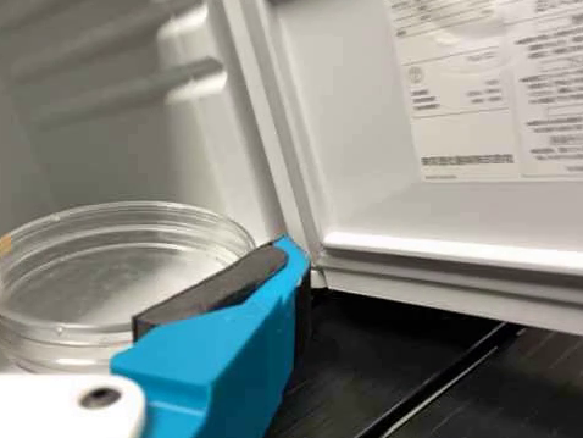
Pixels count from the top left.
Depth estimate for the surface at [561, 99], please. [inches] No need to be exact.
Somewhere near 10 in.
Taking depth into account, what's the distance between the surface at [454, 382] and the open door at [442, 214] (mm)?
110 mm or so.
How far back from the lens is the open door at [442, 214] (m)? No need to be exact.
It's 0.33 m away.
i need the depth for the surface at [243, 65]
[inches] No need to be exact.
It's about 15 in away.
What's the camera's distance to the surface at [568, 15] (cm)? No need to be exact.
I'd say 23 cm.
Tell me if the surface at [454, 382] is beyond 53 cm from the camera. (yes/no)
No
